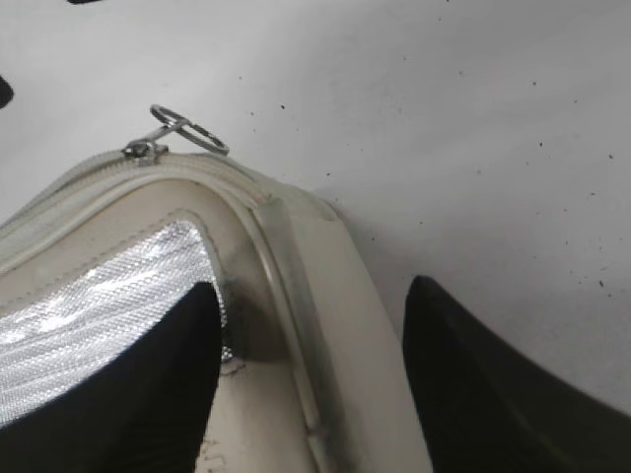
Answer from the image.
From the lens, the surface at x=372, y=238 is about 25 cm away.
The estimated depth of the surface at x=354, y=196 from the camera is 25 cm.
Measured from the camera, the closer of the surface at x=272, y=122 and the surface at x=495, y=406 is the surface at x=495, y=406.
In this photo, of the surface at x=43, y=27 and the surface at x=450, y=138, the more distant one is the surface at x=43, y=27.
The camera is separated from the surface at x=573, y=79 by 23 cm.
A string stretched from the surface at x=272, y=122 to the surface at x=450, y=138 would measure 9 cm.
